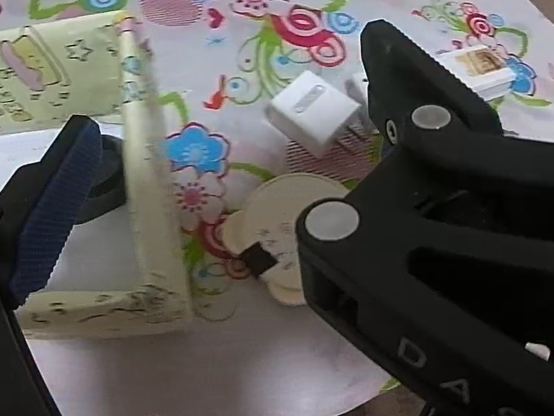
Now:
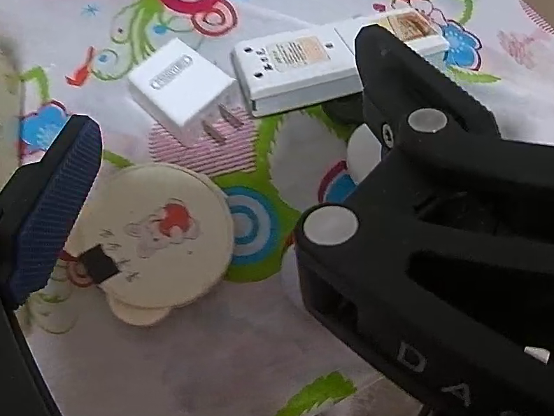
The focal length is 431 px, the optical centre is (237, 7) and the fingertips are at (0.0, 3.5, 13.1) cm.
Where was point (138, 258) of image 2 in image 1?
[291, 251]
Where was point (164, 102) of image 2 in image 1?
[306, 124]
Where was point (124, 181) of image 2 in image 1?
[275, 188]
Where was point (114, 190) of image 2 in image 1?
[267, 196]
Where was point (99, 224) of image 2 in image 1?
[256, 225]
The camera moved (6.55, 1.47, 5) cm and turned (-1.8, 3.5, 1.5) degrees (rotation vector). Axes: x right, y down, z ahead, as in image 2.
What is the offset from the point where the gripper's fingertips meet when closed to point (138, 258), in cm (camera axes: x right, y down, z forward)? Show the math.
Match in image 1: (291, 251)
Lens distortion: too large to triangulate
Depth by eye ≈ 16.6 cm
Right of the camera ≈ -4.5 cm
Down from the camera ≈ 11.3 cm
Offset = (right, down, depth) - fingertips = (-4.5, 11.3, 16.6) - (0.0, 3.5, 13.1) = (-4.5, 7.8, 3.5) cm
Is that point where the fingertips would close? no
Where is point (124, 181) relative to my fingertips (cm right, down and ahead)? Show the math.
Match in image 1: (275, 188)
Lens distortion: too large to triangulate
Depth by eye ≈ 19.5 cm
Right of the camera ≈ -5.6 cm
Down from the camera ≈ 8.5 cm
Offset = (right, down, depth) - fingertips = (-5.6, 8.5, 19.5) - (0.0, 3.5, 13.1) = (-5.6, 5.0, 6.4) cm
Is that point where the fingertips would close? no
